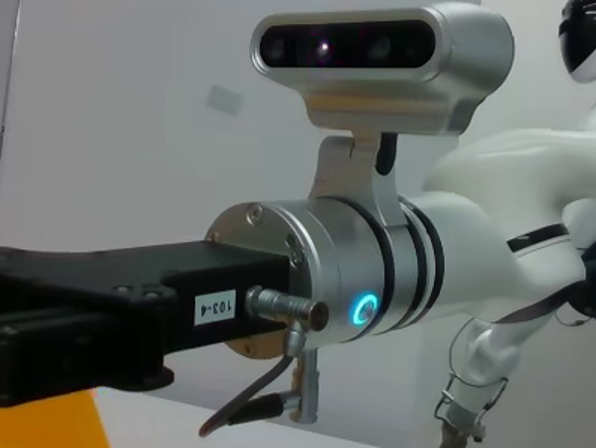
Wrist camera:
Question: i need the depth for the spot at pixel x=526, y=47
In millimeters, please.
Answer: The spot at pixel x=526, y=47 sits about 2409 millimeters away.

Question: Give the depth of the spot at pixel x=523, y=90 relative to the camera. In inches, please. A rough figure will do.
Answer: Roughly 95 inches.

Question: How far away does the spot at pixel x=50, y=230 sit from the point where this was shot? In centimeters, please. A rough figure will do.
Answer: Approximately 82 centimeters.

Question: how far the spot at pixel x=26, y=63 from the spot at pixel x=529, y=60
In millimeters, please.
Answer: Around 1827 millimeters.

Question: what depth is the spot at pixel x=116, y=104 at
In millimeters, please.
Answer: Roughly 807 millimeters.

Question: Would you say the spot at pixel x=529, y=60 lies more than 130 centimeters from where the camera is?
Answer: Yes

